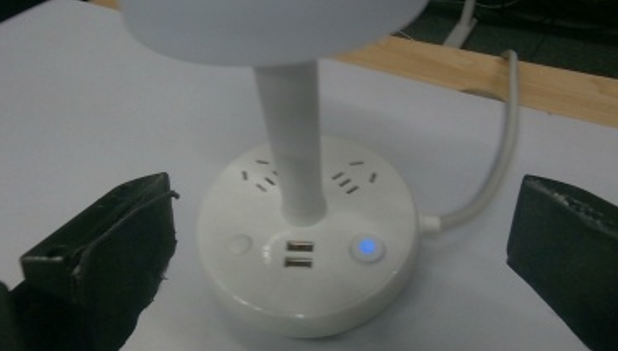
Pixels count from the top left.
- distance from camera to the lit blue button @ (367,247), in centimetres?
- Roughly 17.1 cm from the viewpoint.
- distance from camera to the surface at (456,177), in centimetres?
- Roughly 23.5 cm from the viewpoint.
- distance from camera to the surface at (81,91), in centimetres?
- Roughly 32.8 cm from the viewpoint.
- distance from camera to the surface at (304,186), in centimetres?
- Roughly 16.4 cm from the viewpoint.
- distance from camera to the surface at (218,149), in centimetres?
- Roughly 26.6 cm from the viewpoint.
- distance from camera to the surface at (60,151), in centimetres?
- Roughly 27.6 cm from the viewpoint.
